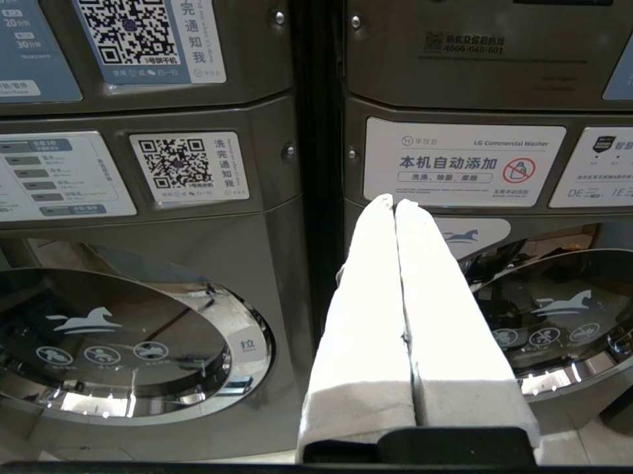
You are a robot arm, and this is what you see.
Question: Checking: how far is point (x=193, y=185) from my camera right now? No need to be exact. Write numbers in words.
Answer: Forty-six centimetres.

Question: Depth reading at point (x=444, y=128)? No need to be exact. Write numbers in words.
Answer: Forty centimetres.

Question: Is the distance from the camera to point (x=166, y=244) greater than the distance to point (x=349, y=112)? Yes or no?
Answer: Yes.

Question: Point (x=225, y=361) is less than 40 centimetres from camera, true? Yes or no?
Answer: No.

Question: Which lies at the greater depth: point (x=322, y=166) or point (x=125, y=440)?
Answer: Point (x=125, y=440).

